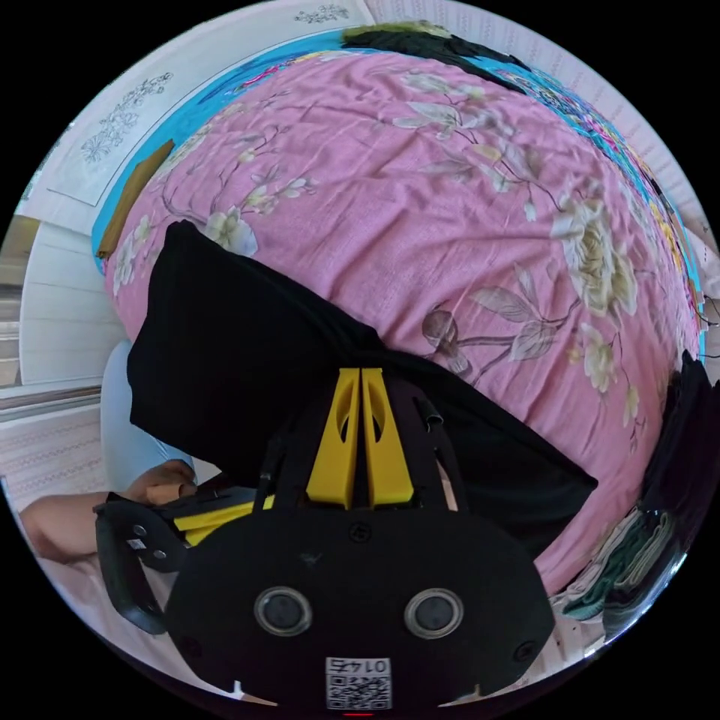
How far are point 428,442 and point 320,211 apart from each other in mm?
200

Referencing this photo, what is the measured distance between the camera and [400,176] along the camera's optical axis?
15.5cm

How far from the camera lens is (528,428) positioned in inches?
5.80

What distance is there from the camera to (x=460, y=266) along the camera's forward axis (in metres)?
0.154

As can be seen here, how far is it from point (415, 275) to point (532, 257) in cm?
12.7

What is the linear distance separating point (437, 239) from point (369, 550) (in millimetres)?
203

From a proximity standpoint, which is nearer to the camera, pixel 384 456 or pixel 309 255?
pixel 384 456

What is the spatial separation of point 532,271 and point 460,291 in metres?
0.087

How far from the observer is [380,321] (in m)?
0.162

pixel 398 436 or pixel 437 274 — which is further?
pixel 437 274

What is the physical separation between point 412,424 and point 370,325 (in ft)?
0.323

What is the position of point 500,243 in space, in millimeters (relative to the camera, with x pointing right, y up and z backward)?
(134, 113, -150)

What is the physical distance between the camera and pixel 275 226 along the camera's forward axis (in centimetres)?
16.8

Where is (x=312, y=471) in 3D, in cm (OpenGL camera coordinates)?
(-1.5, -3.6, -6.5)

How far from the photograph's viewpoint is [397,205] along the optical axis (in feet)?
0.514

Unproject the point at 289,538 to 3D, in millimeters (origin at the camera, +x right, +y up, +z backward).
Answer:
(-17, -44, -41)

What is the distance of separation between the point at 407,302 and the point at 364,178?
0.449 ft

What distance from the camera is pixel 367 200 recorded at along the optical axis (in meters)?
0.158

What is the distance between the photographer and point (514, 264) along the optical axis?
0.487 ft

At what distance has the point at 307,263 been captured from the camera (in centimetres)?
16.6
